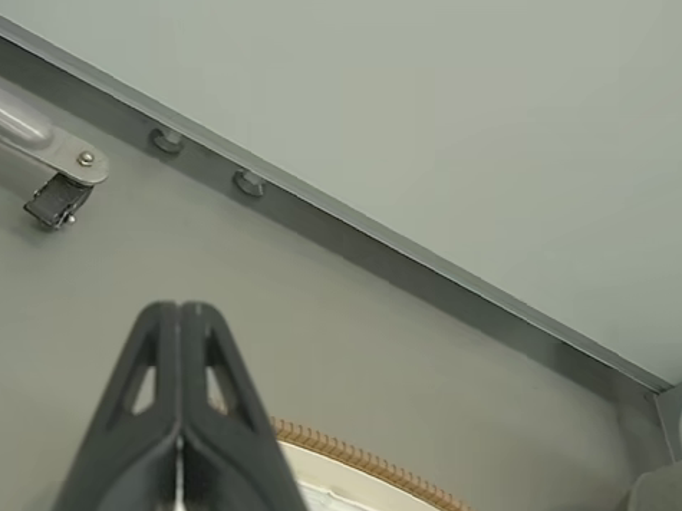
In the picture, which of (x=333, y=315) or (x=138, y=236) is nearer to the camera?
(x=138, y=236)

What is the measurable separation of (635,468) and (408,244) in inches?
15.69

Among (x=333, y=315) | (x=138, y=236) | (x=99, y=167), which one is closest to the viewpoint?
(x=99, y=167)

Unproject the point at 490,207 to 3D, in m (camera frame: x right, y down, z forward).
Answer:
(0.142, -0.048, 0.749)

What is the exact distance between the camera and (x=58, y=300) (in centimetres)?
56.0

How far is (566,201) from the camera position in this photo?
29.23 inches

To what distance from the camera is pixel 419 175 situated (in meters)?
0.724

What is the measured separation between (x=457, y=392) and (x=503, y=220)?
19.0 cm

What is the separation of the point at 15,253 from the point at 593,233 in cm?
55.6

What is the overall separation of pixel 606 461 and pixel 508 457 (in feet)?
0.532

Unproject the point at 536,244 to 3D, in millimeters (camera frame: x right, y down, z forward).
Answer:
(192, -11, 779)

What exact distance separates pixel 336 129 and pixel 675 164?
0.977ft

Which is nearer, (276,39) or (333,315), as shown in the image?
(276,39)

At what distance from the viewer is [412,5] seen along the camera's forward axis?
60.7cm

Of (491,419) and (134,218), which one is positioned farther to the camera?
(491,419)

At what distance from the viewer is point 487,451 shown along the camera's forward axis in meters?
0.774

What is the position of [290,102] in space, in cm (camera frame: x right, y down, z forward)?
(-4.7, -14.4, 66.9)

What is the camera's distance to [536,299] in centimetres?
83.5

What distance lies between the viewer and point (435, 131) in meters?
0.688

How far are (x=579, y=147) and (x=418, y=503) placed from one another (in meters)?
0.371

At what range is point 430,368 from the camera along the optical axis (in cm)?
80.0

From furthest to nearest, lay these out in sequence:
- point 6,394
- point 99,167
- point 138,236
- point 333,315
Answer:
point 333,315 > point 138,236 > point 99,167 > point 6,394

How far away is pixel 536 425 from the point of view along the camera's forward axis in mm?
847
